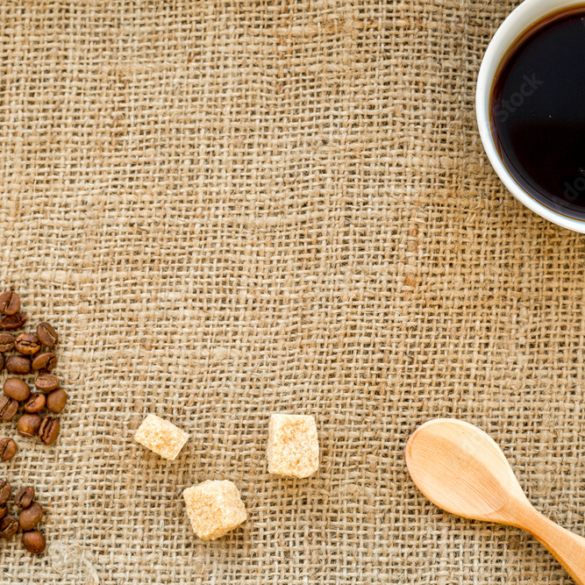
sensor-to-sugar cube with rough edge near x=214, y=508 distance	27 centimetres
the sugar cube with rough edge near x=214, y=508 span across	2 centimetres
